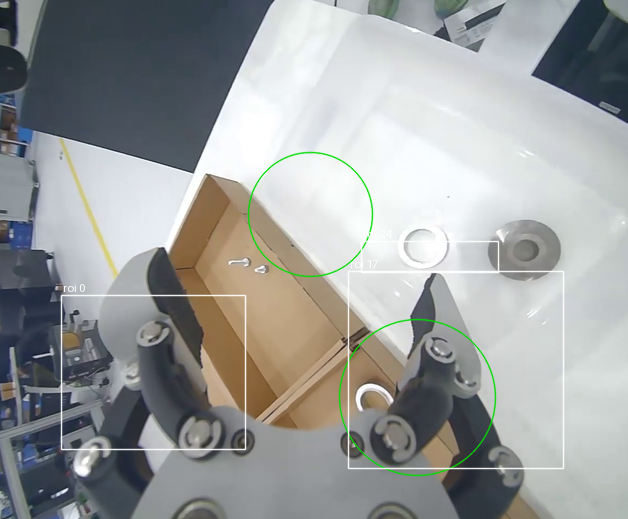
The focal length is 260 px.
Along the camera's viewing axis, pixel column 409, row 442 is 5.8 cm out.
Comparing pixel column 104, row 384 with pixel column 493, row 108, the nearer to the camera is pixel column 493, row 108.
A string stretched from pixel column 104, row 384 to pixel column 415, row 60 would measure 342.5 cm.
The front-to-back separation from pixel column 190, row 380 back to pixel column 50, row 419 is 192.6 cm.
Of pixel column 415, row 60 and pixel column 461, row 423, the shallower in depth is pixel column 461, row 423.
